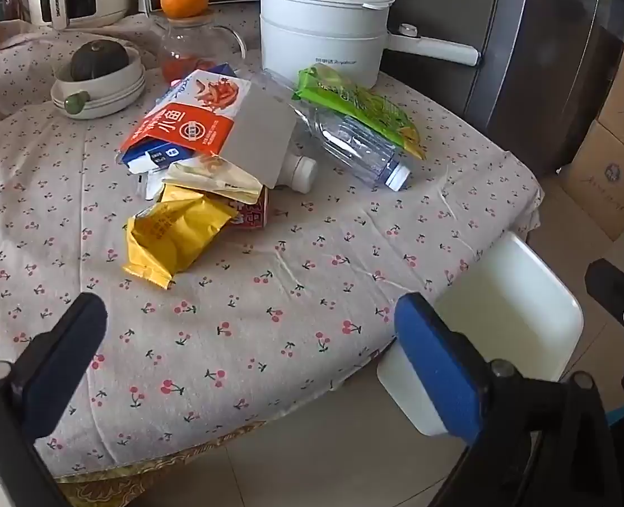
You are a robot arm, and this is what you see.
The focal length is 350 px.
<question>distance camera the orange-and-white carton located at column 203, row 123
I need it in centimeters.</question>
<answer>29.7</answer>
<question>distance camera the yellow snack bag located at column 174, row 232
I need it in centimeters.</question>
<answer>28.9</answer>
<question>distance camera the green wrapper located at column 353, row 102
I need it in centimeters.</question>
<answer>37.8</answer>
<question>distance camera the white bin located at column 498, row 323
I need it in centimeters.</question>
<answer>52.9</answer>
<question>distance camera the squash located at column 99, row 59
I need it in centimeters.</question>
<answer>38.6</answer>
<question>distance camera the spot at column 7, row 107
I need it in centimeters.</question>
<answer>44.5</answer>
